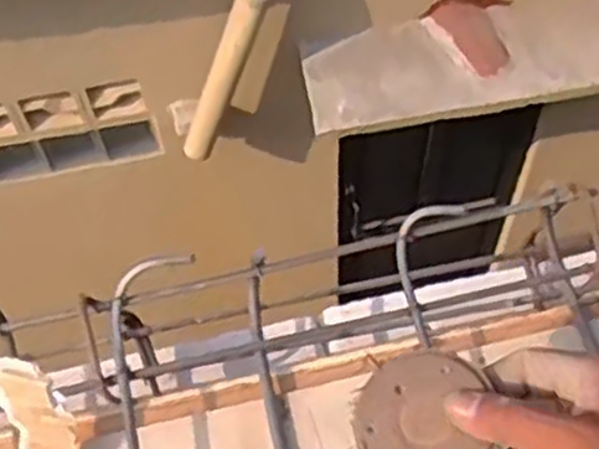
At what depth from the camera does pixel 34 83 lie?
2546 mm

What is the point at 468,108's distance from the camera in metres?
2.551

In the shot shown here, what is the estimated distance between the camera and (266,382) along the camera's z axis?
588 mm

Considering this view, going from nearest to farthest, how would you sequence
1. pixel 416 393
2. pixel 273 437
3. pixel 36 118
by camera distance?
1. pixel 416 393
2. pixel 273 437
3. pixel 36 118

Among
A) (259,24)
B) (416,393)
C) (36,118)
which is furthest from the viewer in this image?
(36,118)

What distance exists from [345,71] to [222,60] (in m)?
0.330

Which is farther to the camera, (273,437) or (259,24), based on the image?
(259,24)

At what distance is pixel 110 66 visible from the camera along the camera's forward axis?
8.244 ft

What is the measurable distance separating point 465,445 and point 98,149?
2.511 meters

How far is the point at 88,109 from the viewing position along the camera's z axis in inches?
102.93

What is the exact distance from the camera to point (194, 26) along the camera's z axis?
236.8cm

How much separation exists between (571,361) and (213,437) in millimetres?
266

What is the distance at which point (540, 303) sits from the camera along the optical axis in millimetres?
682

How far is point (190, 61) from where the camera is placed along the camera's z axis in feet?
8.087

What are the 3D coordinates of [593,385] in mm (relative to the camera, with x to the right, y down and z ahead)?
(126, 69, 375)

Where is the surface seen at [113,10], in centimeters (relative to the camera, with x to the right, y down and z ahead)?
(-44.0, -50.7, 218.3)

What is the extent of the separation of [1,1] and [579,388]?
1.997 metres

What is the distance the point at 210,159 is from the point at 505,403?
2.418 meters

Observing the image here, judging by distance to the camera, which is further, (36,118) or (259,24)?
(36,118)

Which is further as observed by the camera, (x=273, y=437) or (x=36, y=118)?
(x=36, y=118)

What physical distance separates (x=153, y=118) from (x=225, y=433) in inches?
86.30

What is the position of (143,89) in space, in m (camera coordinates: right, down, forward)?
(-0.437, -0.376, 2.561)

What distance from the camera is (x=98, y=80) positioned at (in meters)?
2.553
